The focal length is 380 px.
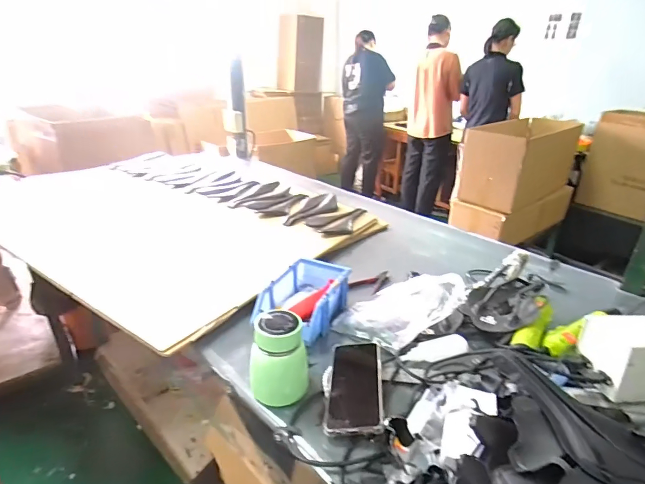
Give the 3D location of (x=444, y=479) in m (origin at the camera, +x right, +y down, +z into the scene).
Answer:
(0.143, 0.277, 0.441)

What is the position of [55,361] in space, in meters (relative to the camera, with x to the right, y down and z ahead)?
(-1.096, 0.491, 1.665)

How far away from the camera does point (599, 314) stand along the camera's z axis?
2.239 feet

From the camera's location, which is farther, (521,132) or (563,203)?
(521,132)

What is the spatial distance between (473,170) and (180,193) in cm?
133.9

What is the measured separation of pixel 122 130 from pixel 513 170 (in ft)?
6.484

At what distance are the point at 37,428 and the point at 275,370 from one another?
148.6cm

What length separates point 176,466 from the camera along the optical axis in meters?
1.215

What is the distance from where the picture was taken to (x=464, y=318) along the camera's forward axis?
714 millimetres

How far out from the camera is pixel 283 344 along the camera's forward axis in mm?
531

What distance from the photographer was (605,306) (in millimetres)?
819

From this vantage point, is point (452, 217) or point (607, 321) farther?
point (452, 217)

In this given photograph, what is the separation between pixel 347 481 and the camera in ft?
1.492

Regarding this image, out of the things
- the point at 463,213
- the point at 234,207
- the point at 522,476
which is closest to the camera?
the point at 522,476

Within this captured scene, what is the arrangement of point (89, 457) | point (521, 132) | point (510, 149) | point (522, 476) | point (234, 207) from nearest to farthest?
1. point (522, 476)
2. point (234, 207)
3. point (89, 457)
4. point (510, 149)
5. point (521, 132)

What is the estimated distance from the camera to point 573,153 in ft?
7.326

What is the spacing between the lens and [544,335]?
64.7 centimetres

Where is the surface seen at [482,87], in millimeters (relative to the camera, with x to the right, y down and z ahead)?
(1075, -1036, 2507)

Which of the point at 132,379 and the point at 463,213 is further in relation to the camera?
the point at 463,213

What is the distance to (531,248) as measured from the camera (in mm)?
2365

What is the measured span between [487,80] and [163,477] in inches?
107.72

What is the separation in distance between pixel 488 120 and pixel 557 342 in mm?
2373

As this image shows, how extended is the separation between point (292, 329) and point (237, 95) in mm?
1486
